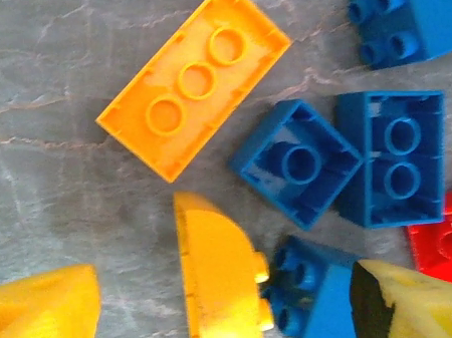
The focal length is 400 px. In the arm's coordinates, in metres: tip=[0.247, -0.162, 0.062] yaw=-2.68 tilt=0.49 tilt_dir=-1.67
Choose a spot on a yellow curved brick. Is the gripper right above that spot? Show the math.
Yellow curved brick: pixel (217, 287)
Going straight down, the gripper lands at: (202, 252)
Offset right in the picture ≈ 0.004 m
Offset up in the picture ≈ -0.011 m
Picture right, in the arm's axes = (cos(yaw), sin(yaw)) = (cos(-2.68), sin(-2.68)) = (-0.895, -0.445)
Picture up, in the arm's axes = (-sin(yaw), cos(yaw)) = (0.445, -0.895)
Move = offset right × picture right + offset up × picture up = 0.004 × (-0.895, -0.445) + (-0.011) × (0.445, -0.895) = (-0.008, 0.008) m
New position = tip + move = (0.247, -0.162) + (-0.008, 0.008) = (0.239, -0.154) m
Distance to move = √((-0.008)² + 0.008²) = 0.011 m
Lined up (within 0.02 m)? 0.011 < 0.02, so yes
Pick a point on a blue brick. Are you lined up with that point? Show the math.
Blue brick: pixel (317, 312)
Going straight down, the gripper lands at: (202, 252)
Offset right in the picture ≈ 0.038 m
Offset up in the picture ≈ -0.023 m
Picture right, in the arm's axes = (cos(yaw), sin(yaw)) = (cos(-2.68), sin(-2.68)) = (-0.895, -0.445)
Picture up, in the arm's axes = (-sin(yaw), cos(yaw)) = (0.445, -0.895)
Move = offset right × picture right + offset up × picture up = 0.038 × (-0.895, -0.445) + (-0.023) × (0.445, -0.895) = (-0.044, 0.004) m
New position = tip + move = (0.247, -0.162) + (-0.044, 0.004) = (0.203, -0.158) m
Distance to move = √((-0.044)² + 0.004²) = 0.044 m
Lined up (within 0.02 m)? 0.044 ≥ 0.02, so no
